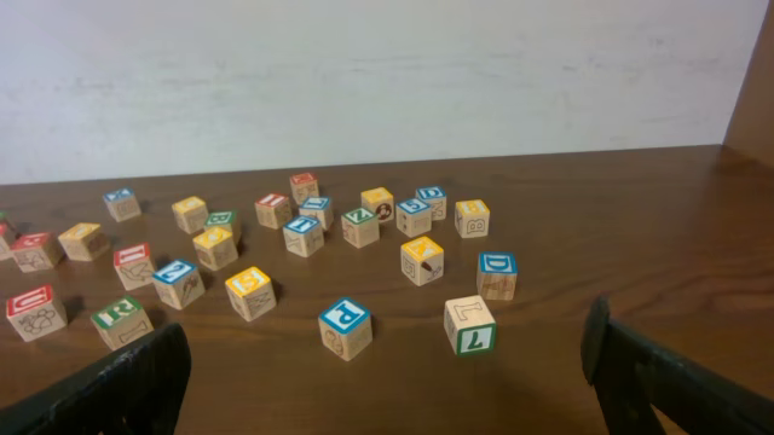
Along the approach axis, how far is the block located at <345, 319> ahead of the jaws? Along the gripper's pointing direction, the block located at <345, 319> lies ahead of the fingertips by 164 millimetres.
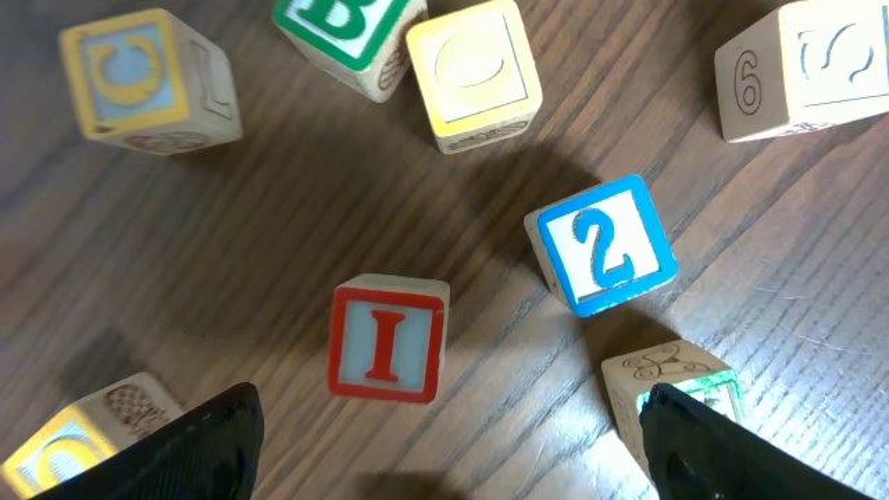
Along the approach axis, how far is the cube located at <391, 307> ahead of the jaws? Along the gripper's pointing direction, the cube located at <391, 307> lies ahead of the fingertips by 30 millimetres.
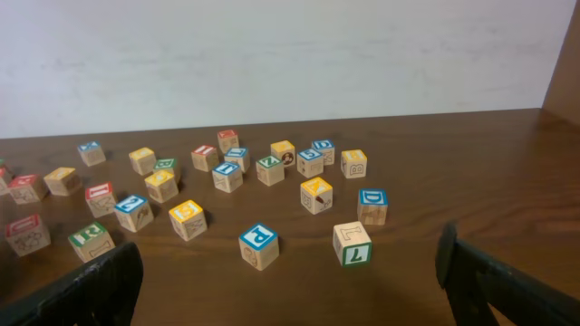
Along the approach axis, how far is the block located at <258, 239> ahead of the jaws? Along the gripper's pointing direction, the block located at <258, 239> lies ahead of the fingertips by 164 millimetres.
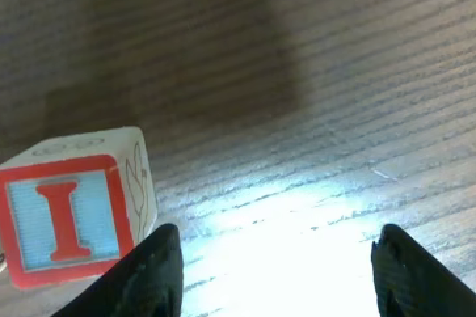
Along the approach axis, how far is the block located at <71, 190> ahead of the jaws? Along the gripper's pointing direction, the block located at <71, 190> lies ahead of the fingertips by 9 millimetres.
